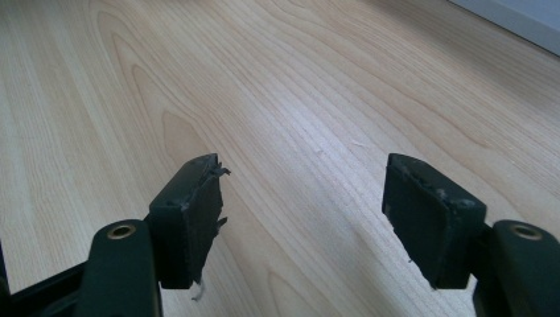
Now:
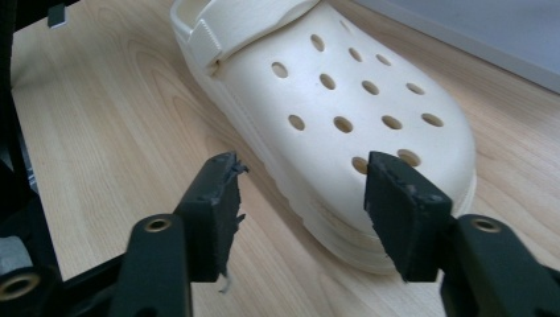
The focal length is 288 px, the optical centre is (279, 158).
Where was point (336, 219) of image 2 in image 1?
moved
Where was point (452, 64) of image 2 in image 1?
[453, 27]
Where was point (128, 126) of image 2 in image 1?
[83, 98]
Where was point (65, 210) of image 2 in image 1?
[12, 191]
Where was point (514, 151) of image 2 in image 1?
[513, 138]
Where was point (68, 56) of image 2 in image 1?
[24, 15]
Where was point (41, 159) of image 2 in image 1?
out of view
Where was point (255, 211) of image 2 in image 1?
hidden
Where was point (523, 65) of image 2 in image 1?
[540, 29]
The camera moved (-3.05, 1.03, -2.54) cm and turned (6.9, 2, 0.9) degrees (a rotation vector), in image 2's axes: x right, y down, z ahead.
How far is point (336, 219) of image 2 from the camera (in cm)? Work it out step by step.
Same point in image 1: it moved, so can't triangulate
Depth by eye ≈ 14.6 cm
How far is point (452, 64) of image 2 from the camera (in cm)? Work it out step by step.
Same point in image 1: (453, 27)
Lens distortion: small
Without the rotation = (453, 27) rotated by (-6.9, -2, -0.9) degrees = (430, 67)
Shift in x = 430 - 452 = -22 px
Pixels from centre = 430 - 279 = 151 px
Depth = (focal length * move right - pixels from centre * move ahead) / shift = (288 * (-3.05) - 151 * (-2.54)) / (-22) = (-878.4 - (-383.54)) / (-22) = -494.86 / (-22) = 22.5 cm
